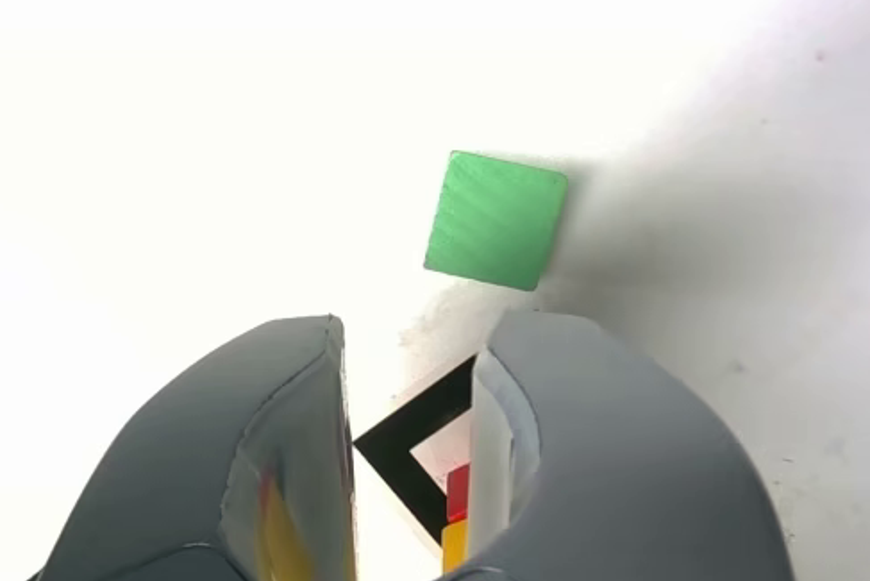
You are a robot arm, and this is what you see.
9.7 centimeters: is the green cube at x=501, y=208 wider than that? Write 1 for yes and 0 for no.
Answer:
0
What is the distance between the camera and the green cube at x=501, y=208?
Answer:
approximately 23.6 centimeters
